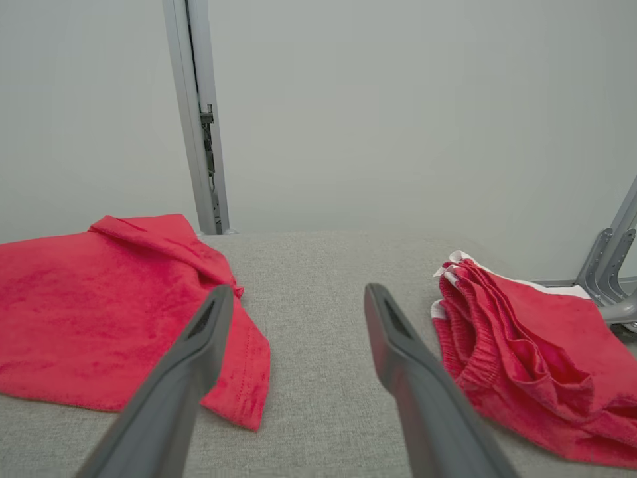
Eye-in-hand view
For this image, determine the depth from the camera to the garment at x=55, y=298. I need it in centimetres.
24.6 cm
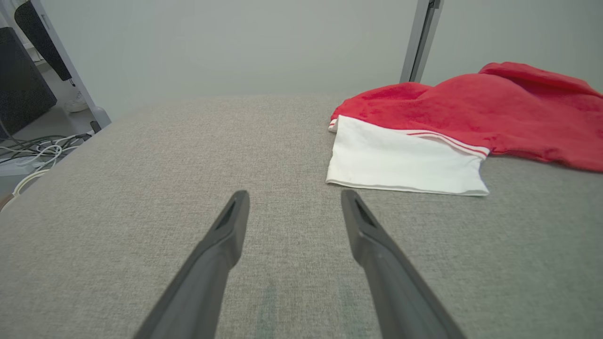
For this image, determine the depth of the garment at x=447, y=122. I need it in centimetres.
24.9 cm
